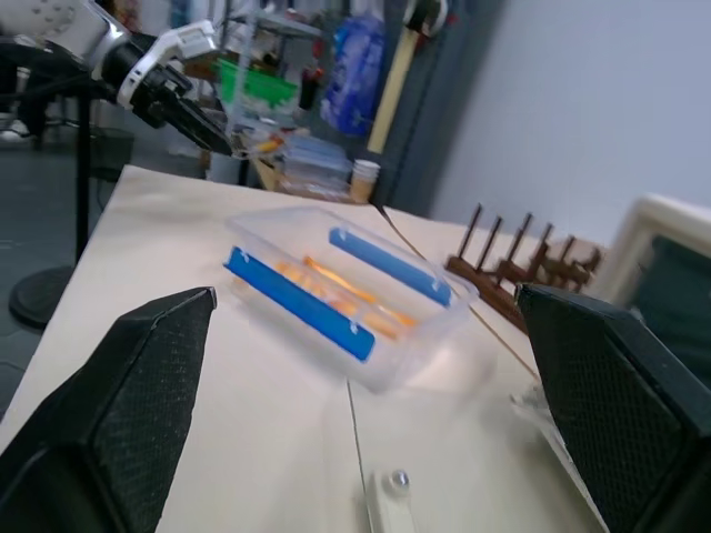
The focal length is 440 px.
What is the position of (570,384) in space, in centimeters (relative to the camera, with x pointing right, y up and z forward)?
(4.0, -2.2, 7.9)

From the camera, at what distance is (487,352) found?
0.41 m

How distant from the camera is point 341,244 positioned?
42.9 centimetres

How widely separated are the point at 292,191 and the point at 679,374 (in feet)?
2.90

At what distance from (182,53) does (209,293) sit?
40.1cm

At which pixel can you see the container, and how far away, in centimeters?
(346, 293), 33.6 centimeters

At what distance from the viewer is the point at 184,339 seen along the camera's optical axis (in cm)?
8.3

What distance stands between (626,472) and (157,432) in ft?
0.24

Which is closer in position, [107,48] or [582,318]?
[582,318]

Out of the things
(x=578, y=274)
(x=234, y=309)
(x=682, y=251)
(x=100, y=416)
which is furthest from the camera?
(x=578, y=274)

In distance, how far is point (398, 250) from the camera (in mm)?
415

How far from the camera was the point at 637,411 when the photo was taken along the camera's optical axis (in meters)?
0.06

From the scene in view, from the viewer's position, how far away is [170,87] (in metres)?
0.41

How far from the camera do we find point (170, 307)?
0.260ft

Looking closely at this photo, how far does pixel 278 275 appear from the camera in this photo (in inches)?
12.61

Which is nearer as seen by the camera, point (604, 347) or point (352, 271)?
point (604, 347)

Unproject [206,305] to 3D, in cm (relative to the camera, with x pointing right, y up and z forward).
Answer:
(-3.1, -0.9, 9.5)
